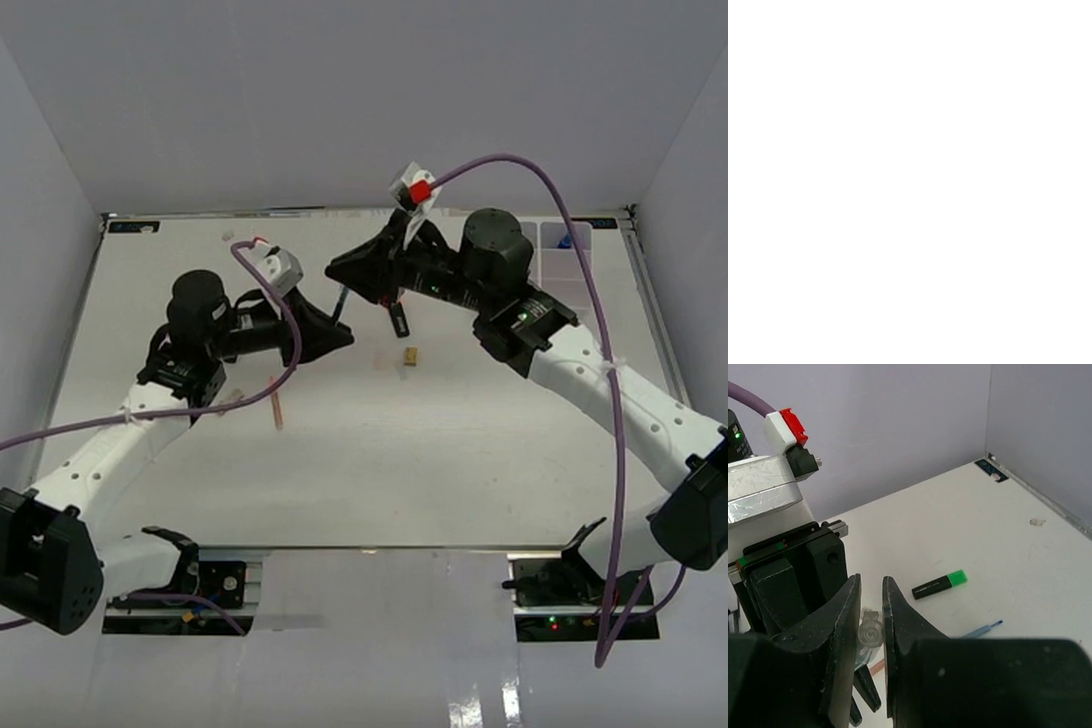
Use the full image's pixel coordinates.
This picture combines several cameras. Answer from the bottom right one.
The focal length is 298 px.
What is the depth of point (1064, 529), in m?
0.563
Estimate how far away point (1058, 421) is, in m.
0.590
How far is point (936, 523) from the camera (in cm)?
63.5
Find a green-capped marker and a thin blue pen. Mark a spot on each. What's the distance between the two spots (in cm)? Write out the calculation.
Green-capped marker: at (940, 584), depth ~ 52.0 cm
Thin blue pen: at (985, 628), depth ~ 47.4 cm
Offset across the image ~ 9.2 cm
Depth offset = 52.0 - 47.4 = 4.6 cm
Straight-line distance = sqrt(offset across the image**2 + depth offset**2) = sqrt(9.2**2 + 4.6**2) = 10.3 cm
